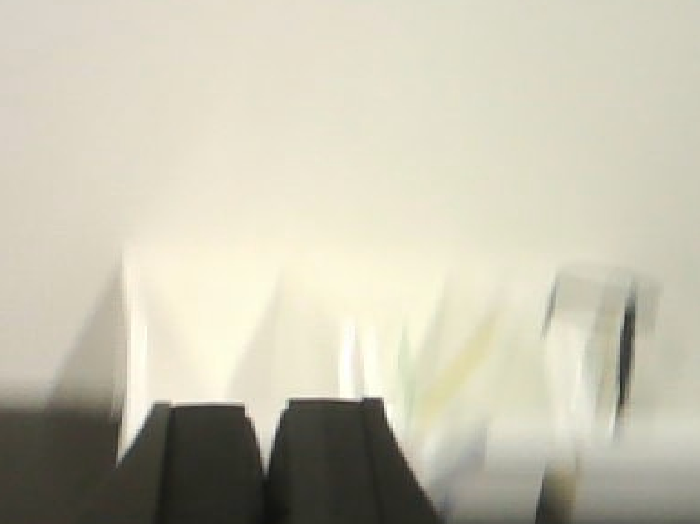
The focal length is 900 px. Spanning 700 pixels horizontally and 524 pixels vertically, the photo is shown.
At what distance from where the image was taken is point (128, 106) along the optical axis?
71.9 centimetres

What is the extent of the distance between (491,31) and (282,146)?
209mm

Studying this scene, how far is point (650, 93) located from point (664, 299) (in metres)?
0.200

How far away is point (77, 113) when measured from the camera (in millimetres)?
709

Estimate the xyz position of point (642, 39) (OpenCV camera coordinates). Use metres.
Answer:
(0.262, -0.201, 0.834)

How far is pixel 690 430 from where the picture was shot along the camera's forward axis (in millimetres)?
750

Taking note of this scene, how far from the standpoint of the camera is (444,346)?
801 millimetres

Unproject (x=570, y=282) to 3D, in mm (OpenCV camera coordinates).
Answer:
(206, 19, 870)

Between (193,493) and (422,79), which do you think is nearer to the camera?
(193,493)

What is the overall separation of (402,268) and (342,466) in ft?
2.373

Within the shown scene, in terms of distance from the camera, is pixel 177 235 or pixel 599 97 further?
pixel 599 97

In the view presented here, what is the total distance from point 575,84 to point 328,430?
0.772 m

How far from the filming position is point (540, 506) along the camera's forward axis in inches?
26.36

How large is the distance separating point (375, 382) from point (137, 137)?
293mm

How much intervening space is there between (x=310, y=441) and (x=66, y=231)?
2.191ft

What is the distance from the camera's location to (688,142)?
871 millimetres

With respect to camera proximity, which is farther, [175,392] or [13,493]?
[175,392]

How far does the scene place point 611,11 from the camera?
81.9cm

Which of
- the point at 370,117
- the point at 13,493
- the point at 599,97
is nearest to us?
the point at 13,493

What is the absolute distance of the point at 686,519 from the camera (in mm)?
685

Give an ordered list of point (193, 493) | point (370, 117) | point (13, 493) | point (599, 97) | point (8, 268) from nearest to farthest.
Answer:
point (193, 493) < point (13, 493) < point (8, 268) < point (370, 117) < point (599, 97)

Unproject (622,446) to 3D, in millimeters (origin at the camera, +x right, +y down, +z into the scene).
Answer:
(185, 126, 638)

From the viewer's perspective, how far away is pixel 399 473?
0.322ft
